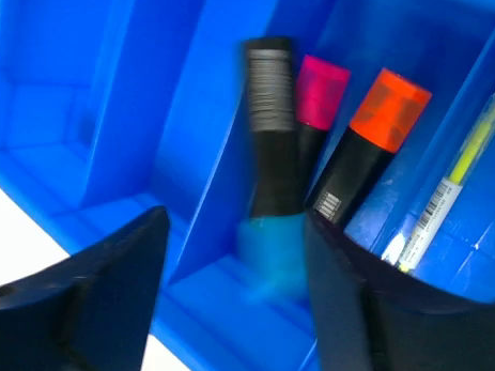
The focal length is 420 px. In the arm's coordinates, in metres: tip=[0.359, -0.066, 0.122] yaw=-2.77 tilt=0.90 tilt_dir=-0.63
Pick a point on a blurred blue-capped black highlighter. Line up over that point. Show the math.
Blurred blue-capped black highlighter: at (269, 147)
Where the gripper would land: (332, 181)
Error right in the image ~ -0.020 m
Error up in the image ~ 0.020 m
Image right, in the arm's axes = (cos(yaw), sin(yaw)) = (cos(-2.77), sin(-2.77)) = (-0.932, -0.363)
Image up, in the arm's axes = (-sin(yaw), cos(yaw)) = (0.363, -0.932)
Move = error right * image right + error up * image up = -0.020 * (-0.932, -0.363) + 0.020 * (0.363, -0.932) = (0.026, -0.011) m
New position = tip + move = (0.359, -0.066) + (0.026, -0.011) = (0.385, -0.077) m
Length of the move = sqrt(0.026**2 + (-0.011)**2) = 0.028 m
Lined up before the move (within 0.02 m)? 0.028 >= 0.02, so no
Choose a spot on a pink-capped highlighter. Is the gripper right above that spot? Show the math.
Pink-capped highlighter: at (319, 95)
Where the gripper would land: (332, 181)
Error right in the image ~ -0.004 m
Error up in the image ~ 0.045 m
Image right, in the arm's axes = (cos(yaw), sin(yaw)) = (cos(-2.77), sin(-2.77)) = (-0.932, -0.363)
Image up, in the arm's axes = (-sin(yaw), cos(yaw)) = (0.363, -0.932)
Move = error right * image right + error up * image up = -0.004 * (-0.932, -0.363) + 0.045 * (0.363, -0.932) = (0.020, -0.040) m
New position = tip + move = (0.359, -0.066) + (0.020, -0.040) = (0.379, -0.106) m
Length of the move = sqrt(0.020**2 + (-0.040)**2) = 0.045 m
Lined up (within 0.02 m)? 0.045 >= 0.02, so no
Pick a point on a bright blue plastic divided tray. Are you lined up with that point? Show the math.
Bright blue plastic divided tray: at (37, 125)
Where the gripper would land: (332, 181)
Error right in the image ~ -0.215 m
Error up in the image ~ 0.025 m
Image right, in the arm's axes = (cos(yaw), sin(yaw)) = (cos(-2.77), sin(-2.77)) = (-0.932, -0.363)
Image up, in the arm's axes = (-sin(yaw), cos(yaw)) = (0.363, -0.932)
Move = error right * image right + error up * image up = -0.215 * (-0.932, -0.363) + 0.025 * (0.363, -0.932) = (0.209, 0.055) m
New position = tip + move = (0.359, -0.066) + (0.209, 0.055) = (0.568, -0.011) m
Length of the move = sqrt(0.209**2 + 0.055**2) = 0.216 m
Lined up (within 0.02 m)? 0.216 >= 0.02, so no
